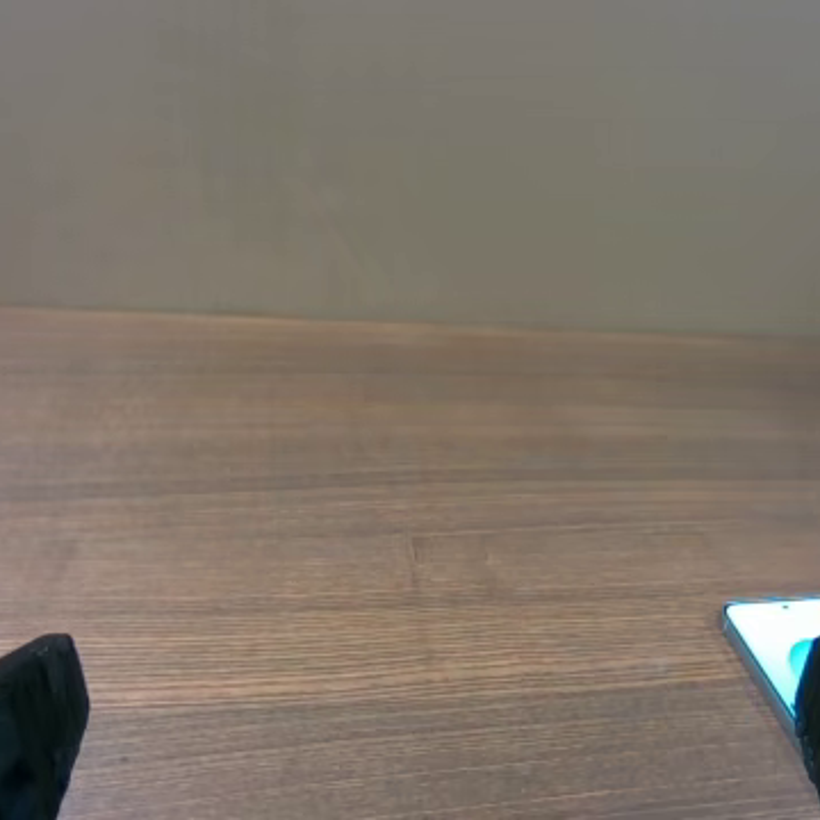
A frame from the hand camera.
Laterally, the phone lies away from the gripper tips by one hundred fifty-three millimetres right.
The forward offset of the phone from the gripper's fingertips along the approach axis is one hundred ninety-six millimetres.
